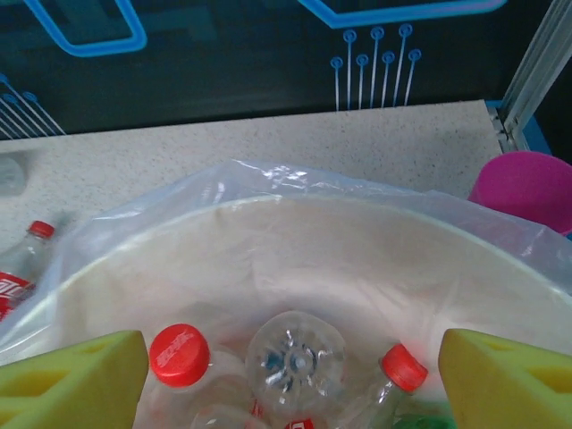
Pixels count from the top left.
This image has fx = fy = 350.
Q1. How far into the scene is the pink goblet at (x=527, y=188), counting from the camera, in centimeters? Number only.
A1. 30.1

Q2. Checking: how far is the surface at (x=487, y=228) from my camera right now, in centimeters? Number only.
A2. 12.6

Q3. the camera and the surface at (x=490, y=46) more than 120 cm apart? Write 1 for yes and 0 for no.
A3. 0

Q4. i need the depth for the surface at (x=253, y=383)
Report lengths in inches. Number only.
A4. 8.5

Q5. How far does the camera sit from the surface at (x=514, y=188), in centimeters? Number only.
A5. 30.4

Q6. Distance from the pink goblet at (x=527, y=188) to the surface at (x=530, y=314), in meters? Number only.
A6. 0.213

